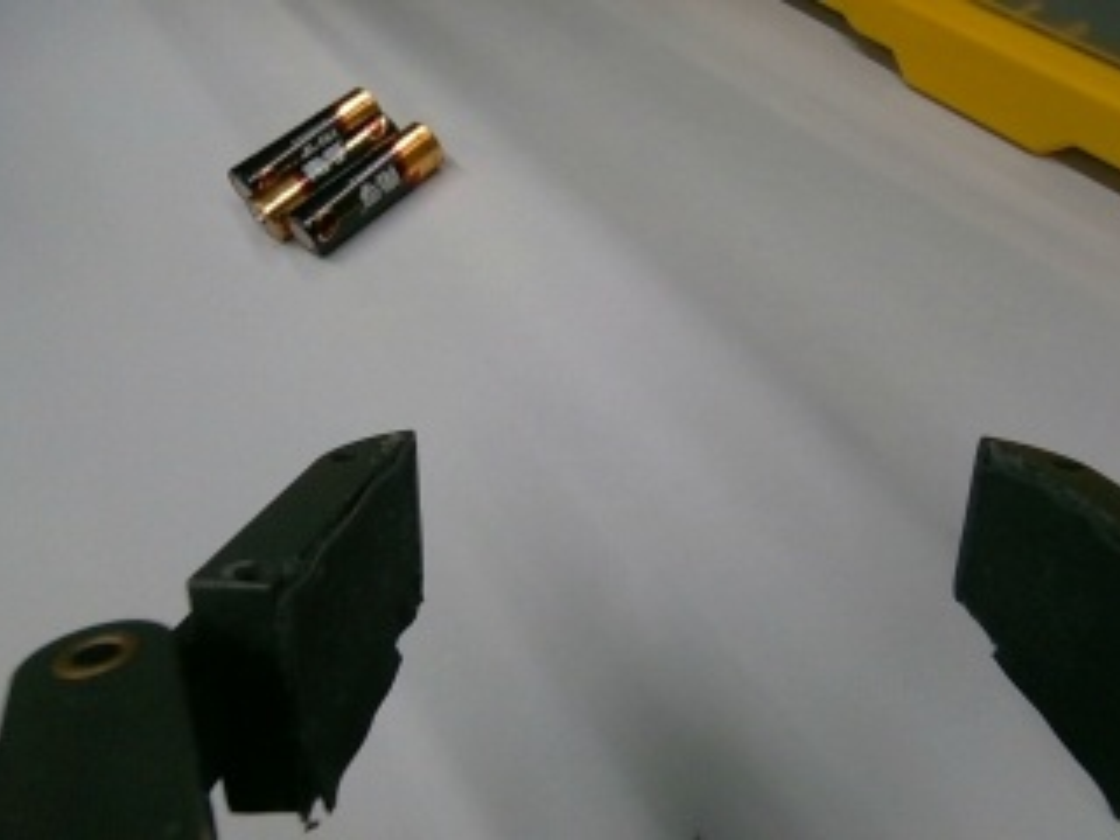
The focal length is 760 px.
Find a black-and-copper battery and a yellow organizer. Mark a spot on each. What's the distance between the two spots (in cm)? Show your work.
Black-and-copper battery: at (362, 194), depth ≈ 21.7 cm
Yellow organizer: at (1034, 89), depth ≈ 21.2 cm
Offset across the image ≈ 19.2 cm
Depth offset = 21.7 − 21.2 = 0.5 cm
Total distance = √(offset across the image² + depth offset²) = √(19.2² + 0.5²) = 19.2 cm
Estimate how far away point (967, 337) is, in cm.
18.5
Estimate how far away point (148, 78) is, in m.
0.276
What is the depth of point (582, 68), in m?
0.260
